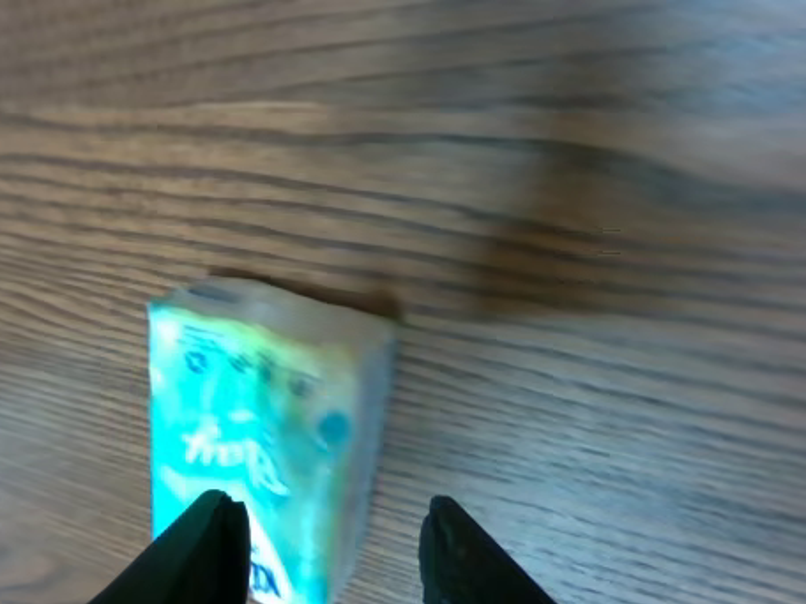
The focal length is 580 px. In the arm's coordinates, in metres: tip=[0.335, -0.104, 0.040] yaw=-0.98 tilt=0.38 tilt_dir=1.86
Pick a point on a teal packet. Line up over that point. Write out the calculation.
Teal packet: at (269, 359)
Where the gripper would land: (386, 413)
Error right in the picture ≈ -0.020 m
Error up in the picture ≈ 0.016 m
Picture right, in the arm's axes = (cos(yaw), sin(yaw)) = (cos(-0.98), sin(-0.98)) = (0.557, -0.830)
Picture up, in the arm's axes = (-sin(yaw), cos(yaw)) = (0.830, 0.557)
Move = error right × picture right + error up × picture up = -0.020 × (0.557, -0.830) + 0.016 × (0.830, 0.557) = (0.002, 0.026) m
Target = tip + move = (0.335, -0.104) + (0.002, 0.026) = (0.337, -0.078) m
Length of the move = √(0.002² + 0.026²) = 0.026 m
Lined up to begin with (within 0.02 m)? 0.026 ≥ 0.02, so no
